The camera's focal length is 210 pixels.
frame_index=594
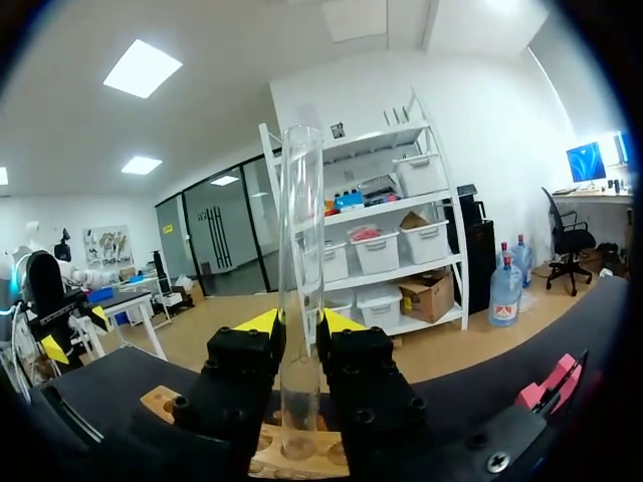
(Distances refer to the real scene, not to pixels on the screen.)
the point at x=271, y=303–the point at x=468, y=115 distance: 3.29 m
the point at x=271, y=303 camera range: 2.85 m
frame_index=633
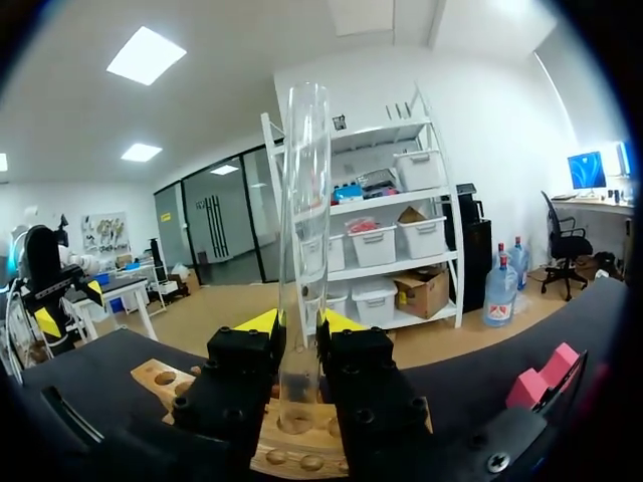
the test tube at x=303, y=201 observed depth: 0.10 m
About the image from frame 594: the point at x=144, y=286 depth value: 2.71 m
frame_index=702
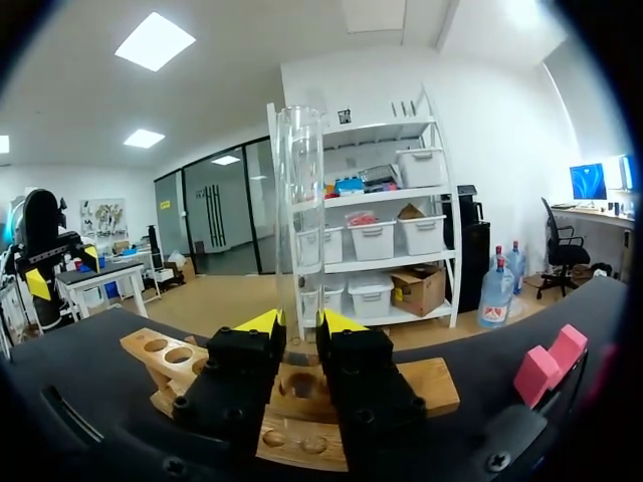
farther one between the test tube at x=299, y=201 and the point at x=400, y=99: the point at x=400, y=99
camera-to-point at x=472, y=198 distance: 1.40 m
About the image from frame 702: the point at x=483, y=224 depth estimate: 1.17 m
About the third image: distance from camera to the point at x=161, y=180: 3.90 m
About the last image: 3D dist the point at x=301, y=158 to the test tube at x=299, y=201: 0.02 m
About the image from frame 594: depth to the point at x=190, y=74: 1.44 m
